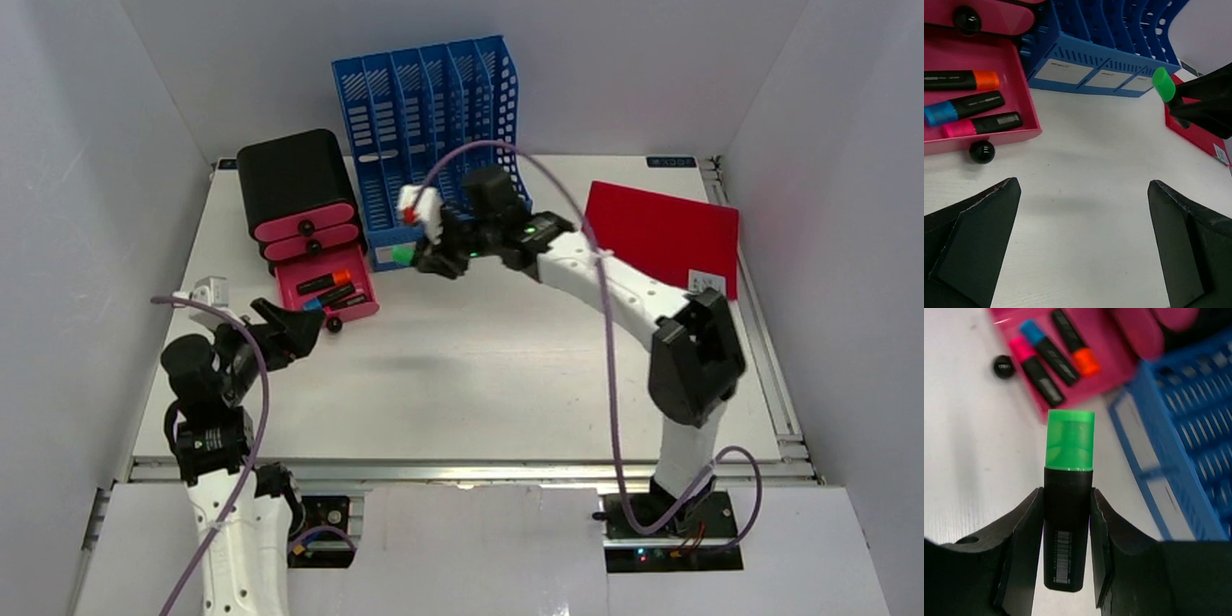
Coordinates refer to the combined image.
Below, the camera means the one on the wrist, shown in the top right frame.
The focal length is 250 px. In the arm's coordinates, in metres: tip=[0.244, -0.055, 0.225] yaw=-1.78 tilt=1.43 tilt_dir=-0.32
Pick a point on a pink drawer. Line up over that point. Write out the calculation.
Pink drawer: pixel (1018, 88)
Where the gripper would land: (977, 238)
Error right in the picture ≈ 0.003 m
Error up in the picture ≈ 0.209 m
Picture right, in the arm's axes = (cos(yaw), sin(yaw)) = (cos(-1.78), sin(-1.78)) = (-0.208, -0.978)
Picture up, in the arm's axes = (-sin(yaw), cos(yaw)) = (0.978, -0.208)
Move = error right · picture right + error up · picture up = 0.003 · (-0.208, -0.978) + 0.209 · (0.978, -0.208) = (0.204, -0.046) m
New position = tip + move = (0.244, -0.055) + (0.204, -0.046) = (0.448, -0.101) m
Length of the move = √(0.204² + (-0.046)²) = 0.209 m
Lined up before the move (within 0.02 m)? 0.209 ≥ 0.02, so no
